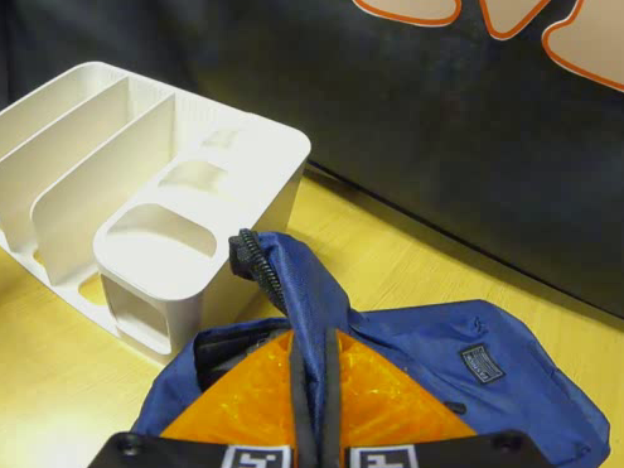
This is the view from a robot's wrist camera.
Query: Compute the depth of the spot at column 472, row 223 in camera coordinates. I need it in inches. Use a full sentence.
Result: By my estimate, the spot at column 472, row 223 is 22 in from the camera.
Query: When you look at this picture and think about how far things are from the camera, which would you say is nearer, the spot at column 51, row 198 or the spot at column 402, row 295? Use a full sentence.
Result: Checking the spot at column 51, row 198 against the spot at column 402, row 295, the one with less depth is the spot at column 51, row 198.
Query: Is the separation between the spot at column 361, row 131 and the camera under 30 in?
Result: Yes.
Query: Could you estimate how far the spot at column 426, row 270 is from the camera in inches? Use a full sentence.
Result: From the lens, the spot at column 426, row 270 is about 22 in away.
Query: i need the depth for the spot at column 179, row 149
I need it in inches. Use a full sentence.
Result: The estimated depth of the spot at column 179, row 149 from the camera is 18 in.
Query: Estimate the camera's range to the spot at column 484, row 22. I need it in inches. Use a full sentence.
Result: The range from the camera to the spot at column 484, row 22 is 13 in.
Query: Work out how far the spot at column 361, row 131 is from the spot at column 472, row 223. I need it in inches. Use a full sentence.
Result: Measured point to point, the spot at column 361, row 131 and the spot at column 472, row 223 are 9 in apart.
